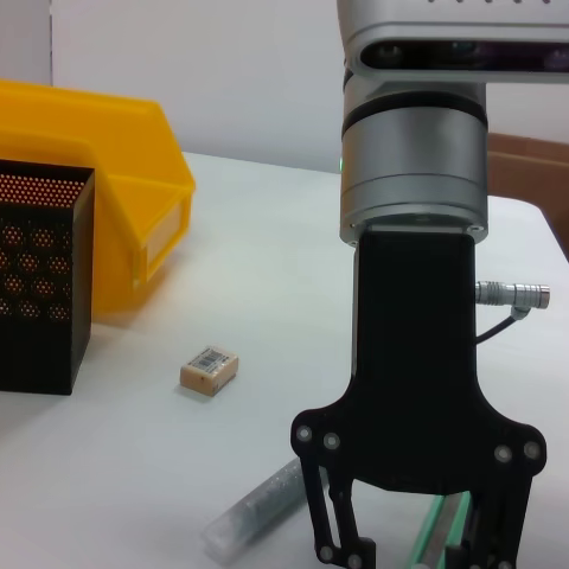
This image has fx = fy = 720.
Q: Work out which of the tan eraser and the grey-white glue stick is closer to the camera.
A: grey-white glue stick
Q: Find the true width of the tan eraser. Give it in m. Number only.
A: 0.033
